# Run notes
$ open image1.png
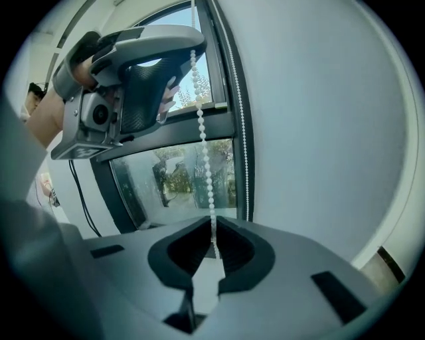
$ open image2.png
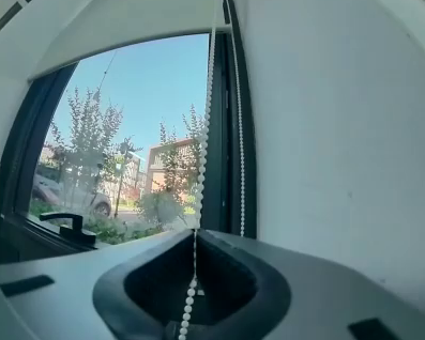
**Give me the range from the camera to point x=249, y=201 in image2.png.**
Around 23.1 centimetres

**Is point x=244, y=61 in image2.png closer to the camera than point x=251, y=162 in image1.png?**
No

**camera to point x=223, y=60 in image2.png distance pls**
Around 33.8 centimetres

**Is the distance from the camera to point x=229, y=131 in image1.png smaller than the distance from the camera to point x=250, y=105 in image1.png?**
No

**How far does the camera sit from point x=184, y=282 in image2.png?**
Around 9.3 centimetres

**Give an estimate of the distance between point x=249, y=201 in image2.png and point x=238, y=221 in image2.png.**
Around 3.8 centimetres

